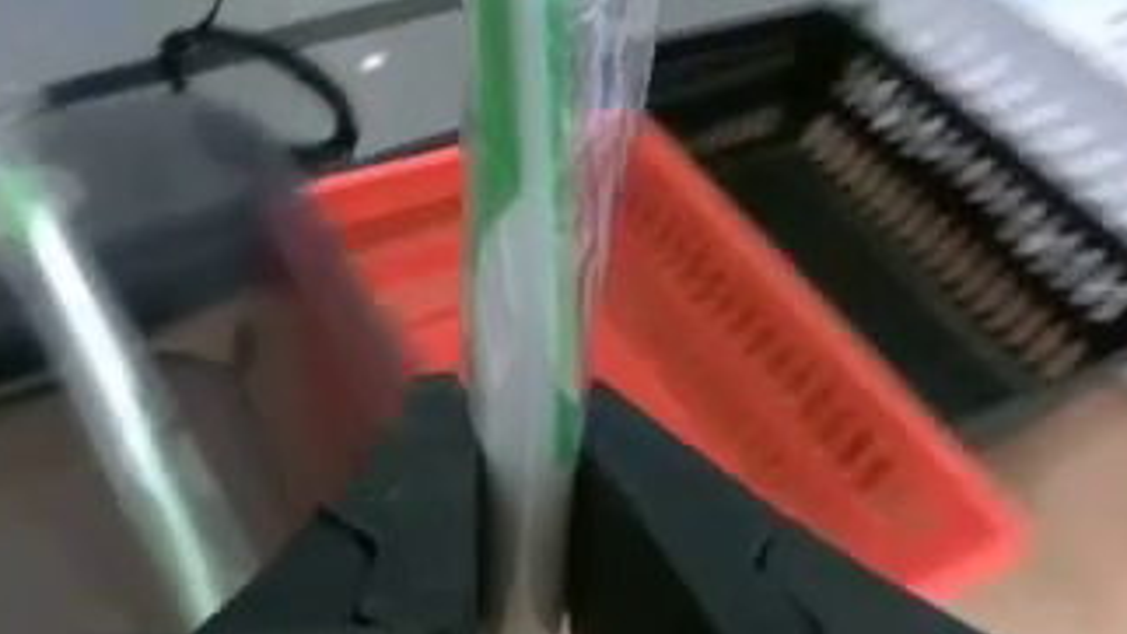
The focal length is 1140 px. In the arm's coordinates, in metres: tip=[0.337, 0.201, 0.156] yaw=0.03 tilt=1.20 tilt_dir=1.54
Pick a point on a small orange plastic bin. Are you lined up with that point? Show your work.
Small orange plastic bin: pixel (726, 345)
Where the gripper would land if lowered vertically: (516, 415)
Offset right in the picture ≈ 0.092 m
Offset up in the picture ≈ 0.131 m
Picture right, in the arm's axes = (cos(yaw), sin(yaw)) = (cos(0.03), sin(0.03)) = (1.000, 0.030)
Picture up, in the arm's axes = (-sin(yaw), cos(yaw)) = (-0.030, 1.000)
Move = offset right × picture right + offset up × picture up = 0.092 × (1.000, 0.030) + 0.131 × (-0.030, 1.000) = (0.088, 0.134) m
New position = tip + move = (0.337, 0.201) + (0.088, 0.134) = (0.425, 0.335) m
Length of the move = √(0.088² + 0.134²) = 0.160 m
Lined up (within 0.02 m)? 0.160 ≥ 0.02, so no
